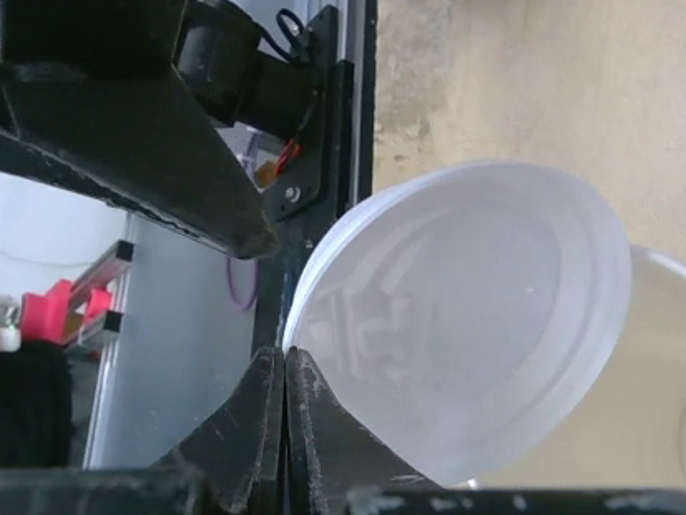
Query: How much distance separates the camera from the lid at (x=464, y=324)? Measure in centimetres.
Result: ~17.9 cm
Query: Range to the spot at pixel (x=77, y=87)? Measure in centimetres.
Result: ~17.8 cm
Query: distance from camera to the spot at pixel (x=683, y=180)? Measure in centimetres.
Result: ~29.2 cm
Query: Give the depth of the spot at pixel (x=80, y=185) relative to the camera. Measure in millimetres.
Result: ~162 mm
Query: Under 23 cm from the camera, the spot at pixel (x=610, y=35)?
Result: no
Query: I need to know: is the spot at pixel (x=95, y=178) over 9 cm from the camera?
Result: yes
